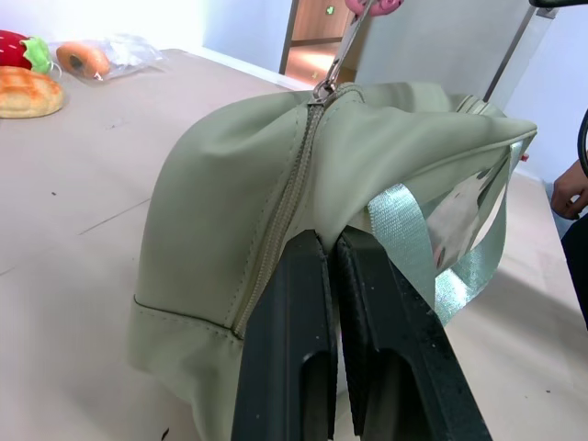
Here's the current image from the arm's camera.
Input: Along the viewing direction, how far away is the point at [49, 92]?
A) 0.707 meters
B) 0.419 meters
C) 1.194 meters
D) 2.015 meters
Output: B)
Input: Along the viewing direction, how far away is the point at [262, 81]?
A) 0.200 meters
B) 0.759 meters
C) 0.390 meters
Output: B)
Input: From this vantage point, how far off is the point at [304, 113]?
A) 0.113 meters
B) 0.073 meters
Output: A)
